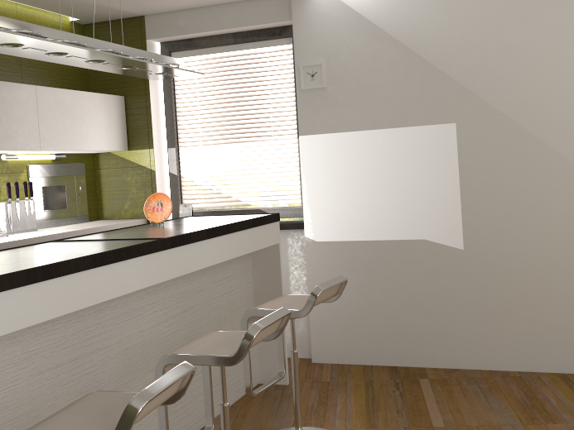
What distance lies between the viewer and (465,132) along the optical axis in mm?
4828

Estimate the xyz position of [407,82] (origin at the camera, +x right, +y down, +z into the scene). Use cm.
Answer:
(80, -89, 493)

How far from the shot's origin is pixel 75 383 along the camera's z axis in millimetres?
3057

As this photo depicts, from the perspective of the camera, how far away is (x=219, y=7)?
18.0ft

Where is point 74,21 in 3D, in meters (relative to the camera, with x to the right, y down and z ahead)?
(-1.66, -1.52, 5.72)

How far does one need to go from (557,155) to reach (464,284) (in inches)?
40.2

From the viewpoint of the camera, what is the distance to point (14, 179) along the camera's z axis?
507cm

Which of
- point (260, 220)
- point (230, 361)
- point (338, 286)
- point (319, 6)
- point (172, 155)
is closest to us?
point (230, 361)

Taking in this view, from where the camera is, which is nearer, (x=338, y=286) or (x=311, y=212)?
(x=338, y=286)

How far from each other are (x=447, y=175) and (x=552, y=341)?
126cm

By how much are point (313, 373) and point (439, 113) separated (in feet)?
6.42

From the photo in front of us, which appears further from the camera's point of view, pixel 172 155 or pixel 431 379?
pixel 172 155

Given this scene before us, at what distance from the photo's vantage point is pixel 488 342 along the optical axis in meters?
4.89

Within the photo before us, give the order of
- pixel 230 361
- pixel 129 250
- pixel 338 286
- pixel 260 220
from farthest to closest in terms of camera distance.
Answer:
pixel 260 220 > pixel 338 286 > pixel 129 250 > pixel 230 361

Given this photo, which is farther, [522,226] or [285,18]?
[285,18]

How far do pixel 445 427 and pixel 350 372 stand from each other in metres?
1.20

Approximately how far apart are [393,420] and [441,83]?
7.22ft

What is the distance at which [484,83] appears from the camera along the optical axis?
476cm

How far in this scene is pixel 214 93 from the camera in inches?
227

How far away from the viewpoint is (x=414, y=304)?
504 centimetres

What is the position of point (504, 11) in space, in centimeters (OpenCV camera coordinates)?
(138, -130, 468)

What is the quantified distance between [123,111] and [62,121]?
0.78 metres

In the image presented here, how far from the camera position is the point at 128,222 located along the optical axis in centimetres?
556
